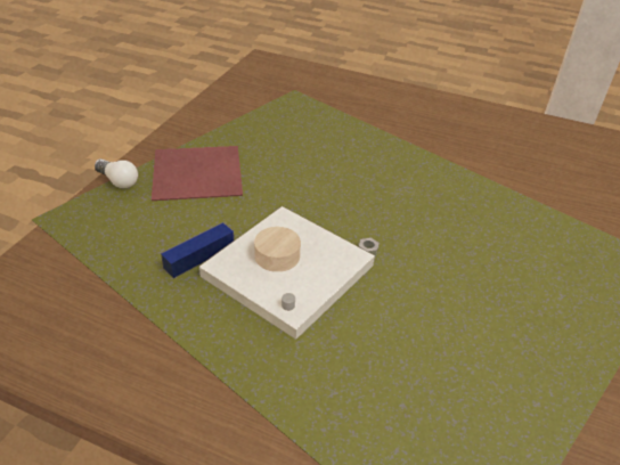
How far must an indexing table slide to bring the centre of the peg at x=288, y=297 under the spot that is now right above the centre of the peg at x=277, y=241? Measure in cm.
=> 6.8 cm
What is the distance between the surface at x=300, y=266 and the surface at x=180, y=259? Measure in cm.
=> 11.7 cm
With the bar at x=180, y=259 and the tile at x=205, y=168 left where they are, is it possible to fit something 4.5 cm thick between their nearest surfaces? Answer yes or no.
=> Yes
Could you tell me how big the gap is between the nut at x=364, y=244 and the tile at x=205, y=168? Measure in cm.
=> 15.5 cm
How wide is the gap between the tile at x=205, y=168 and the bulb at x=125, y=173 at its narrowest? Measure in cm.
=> 1.8 cm
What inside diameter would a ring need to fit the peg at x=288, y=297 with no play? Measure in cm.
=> 1.3 cm
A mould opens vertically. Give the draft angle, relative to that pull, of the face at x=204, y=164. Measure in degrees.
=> 90 deg
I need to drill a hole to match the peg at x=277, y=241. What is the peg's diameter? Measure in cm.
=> 4.6 cm
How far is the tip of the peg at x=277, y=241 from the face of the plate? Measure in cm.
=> 2.0 cm
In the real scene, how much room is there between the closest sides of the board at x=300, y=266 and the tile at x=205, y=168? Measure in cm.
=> 5.8 cm
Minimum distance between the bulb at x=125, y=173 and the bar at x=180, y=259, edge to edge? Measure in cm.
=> 13.2 cm
